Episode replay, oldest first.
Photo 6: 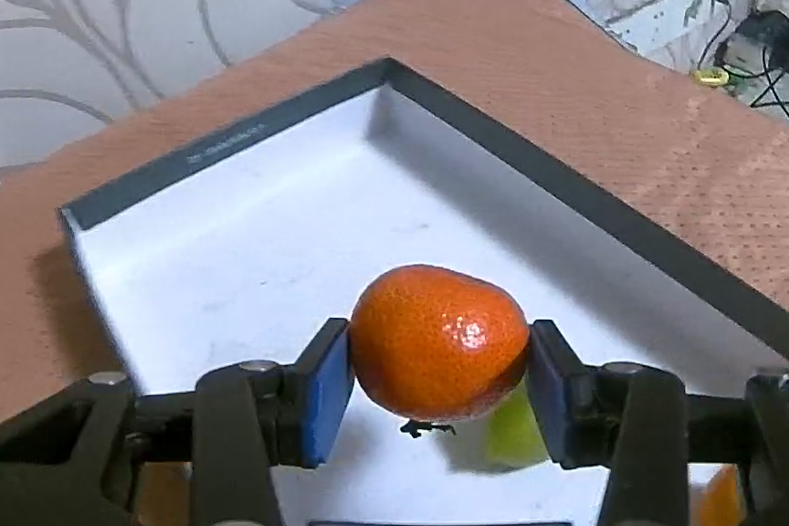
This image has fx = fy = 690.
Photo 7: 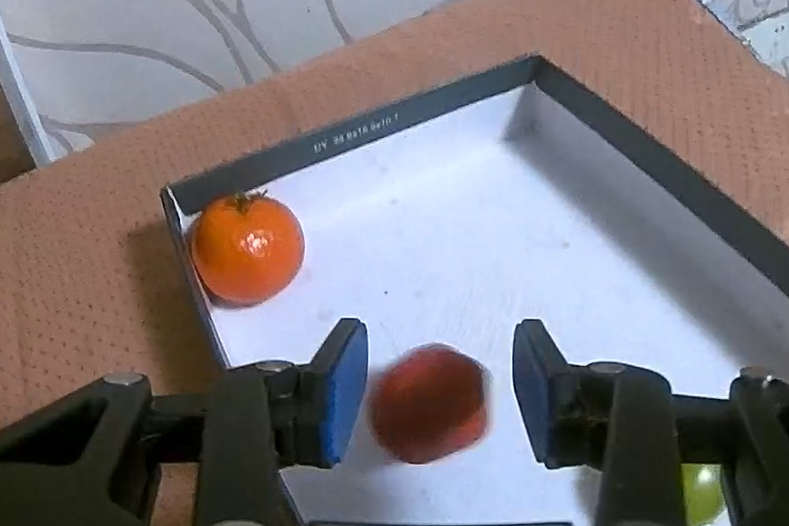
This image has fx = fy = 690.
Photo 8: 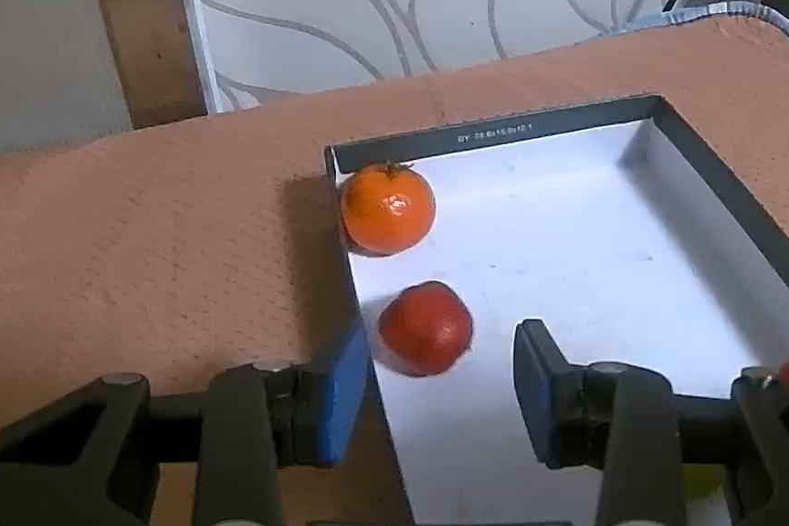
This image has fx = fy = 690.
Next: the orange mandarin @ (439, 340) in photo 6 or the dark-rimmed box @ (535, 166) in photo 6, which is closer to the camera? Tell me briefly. The orange mandarin, by the look of it.
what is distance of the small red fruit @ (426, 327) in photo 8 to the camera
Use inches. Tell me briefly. Somewhere near 9.6 inches.
